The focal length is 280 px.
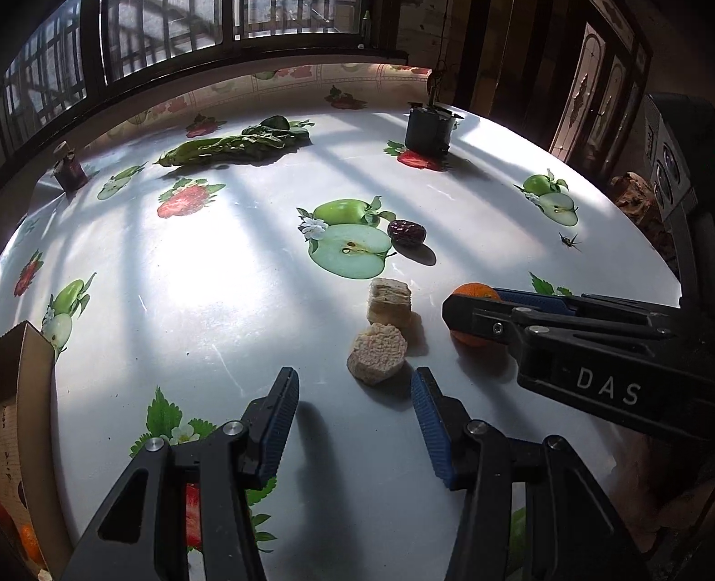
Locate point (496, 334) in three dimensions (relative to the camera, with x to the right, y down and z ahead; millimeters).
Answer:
(58, 18, 105)

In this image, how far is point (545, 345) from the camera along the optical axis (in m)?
0.062

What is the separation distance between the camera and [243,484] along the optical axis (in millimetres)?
59

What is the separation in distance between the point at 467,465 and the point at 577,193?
0.359m

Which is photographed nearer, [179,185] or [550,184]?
[179,185]

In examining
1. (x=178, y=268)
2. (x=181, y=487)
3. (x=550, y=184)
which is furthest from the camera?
(x=550, y=184)

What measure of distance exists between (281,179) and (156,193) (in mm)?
150

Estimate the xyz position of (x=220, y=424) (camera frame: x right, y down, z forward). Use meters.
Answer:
(-0.066, 0.064, 0.112)

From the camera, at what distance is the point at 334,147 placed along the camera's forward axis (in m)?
0.306

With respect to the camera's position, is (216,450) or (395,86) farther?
(395,86)

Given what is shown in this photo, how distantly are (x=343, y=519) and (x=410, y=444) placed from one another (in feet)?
0.156

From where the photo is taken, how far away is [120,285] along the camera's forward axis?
0.157m

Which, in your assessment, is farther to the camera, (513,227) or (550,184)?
(550,184)

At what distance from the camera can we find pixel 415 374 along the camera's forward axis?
0.114 meters

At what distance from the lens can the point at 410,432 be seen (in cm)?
11.8

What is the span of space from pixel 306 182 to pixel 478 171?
8.21 inches

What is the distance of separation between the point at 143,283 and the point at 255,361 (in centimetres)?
11.4

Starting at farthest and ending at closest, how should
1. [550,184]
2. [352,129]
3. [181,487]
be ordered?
[352,129], [550,184], [181,487]

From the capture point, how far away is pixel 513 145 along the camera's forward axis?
328 mm

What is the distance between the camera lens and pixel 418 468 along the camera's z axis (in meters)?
0.107

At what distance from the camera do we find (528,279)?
188mm

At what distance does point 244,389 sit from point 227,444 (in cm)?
6.2

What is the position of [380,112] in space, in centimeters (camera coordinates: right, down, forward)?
(4.1, -31.8, 42.6)
